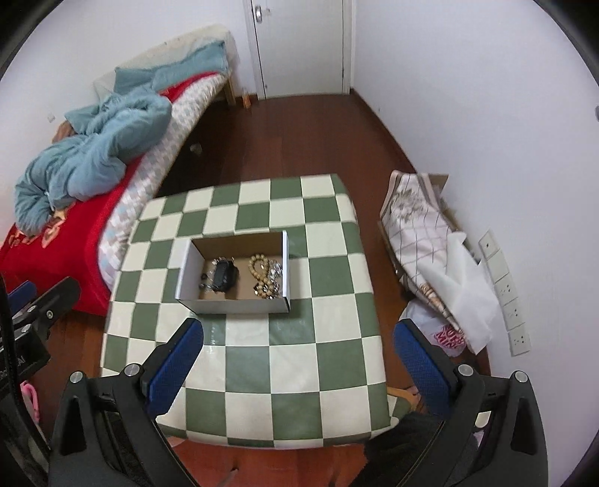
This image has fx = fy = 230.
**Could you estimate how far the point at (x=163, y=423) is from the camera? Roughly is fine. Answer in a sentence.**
From the viewpoint of this photo, the point at (x=163, y=423) is 28cm away.

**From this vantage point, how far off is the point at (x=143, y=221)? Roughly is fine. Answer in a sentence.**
The distance from the camera to the point at (x=143, y=221) is 53cm.

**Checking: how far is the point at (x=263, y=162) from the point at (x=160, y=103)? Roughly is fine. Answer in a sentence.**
The point at (x=263, y=162) and the point at (x=160, y=103) sit about 77cm from each other.

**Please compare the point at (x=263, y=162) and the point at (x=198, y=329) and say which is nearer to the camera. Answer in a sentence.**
Checking the point at (x=263, y=162) against the point at (x=198, y=329), the one with less depth is the point at (x=198, y=329).

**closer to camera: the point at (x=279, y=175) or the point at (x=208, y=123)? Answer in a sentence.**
Between the point at (x=279, y=175) and the point at (x=208, y=123), the one more in the foreground is the point at (x=279, y=175).

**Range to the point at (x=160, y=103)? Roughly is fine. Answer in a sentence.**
In camera coordinates, the point at (x=160, y=103) has a depth of 63cm.

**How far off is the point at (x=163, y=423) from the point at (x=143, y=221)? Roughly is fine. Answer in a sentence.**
Going straight from the point at (x=143, y=221) to the point at (x=163, y=423) covers 50cm.

